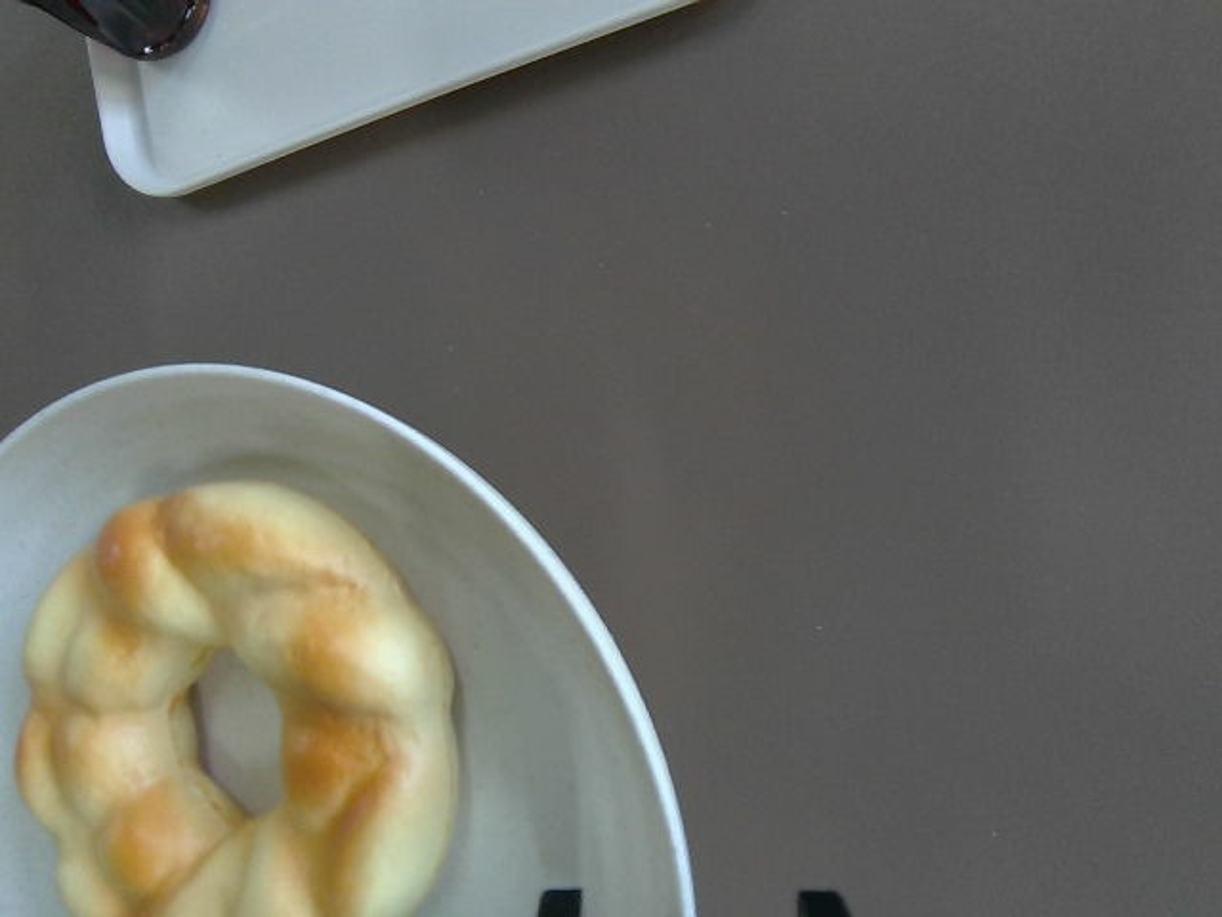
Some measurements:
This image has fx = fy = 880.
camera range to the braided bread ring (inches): 6.3
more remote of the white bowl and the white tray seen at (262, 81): white tray
